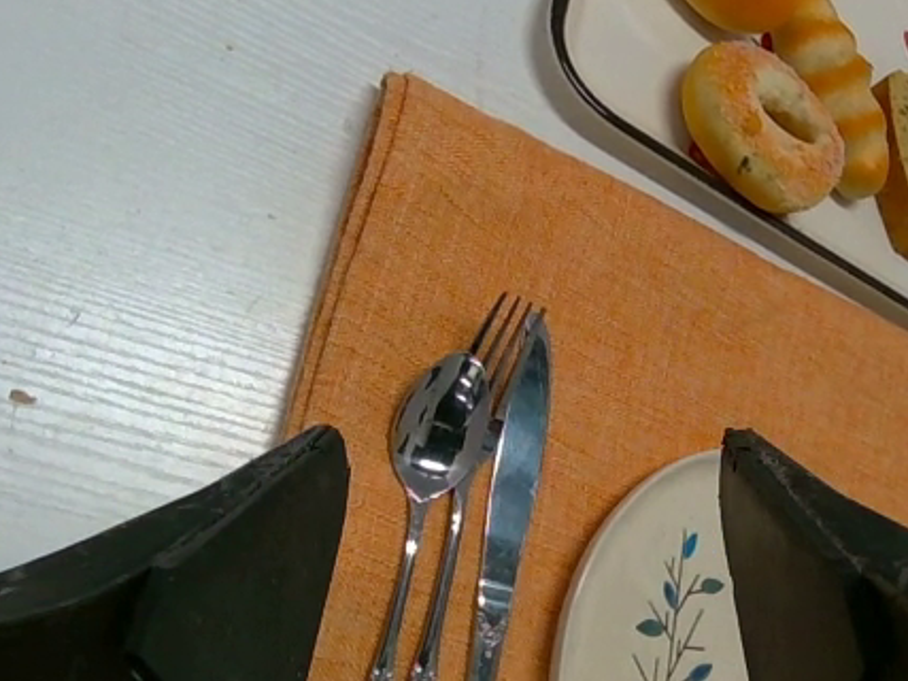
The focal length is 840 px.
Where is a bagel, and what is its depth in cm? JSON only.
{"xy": [758, 122], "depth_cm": 40.1}
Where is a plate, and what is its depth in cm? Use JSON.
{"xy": [626, 35], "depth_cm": 42.0}
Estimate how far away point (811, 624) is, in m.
0.09
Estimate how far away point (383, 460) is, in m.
0.29
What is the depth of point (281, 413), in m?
0.29
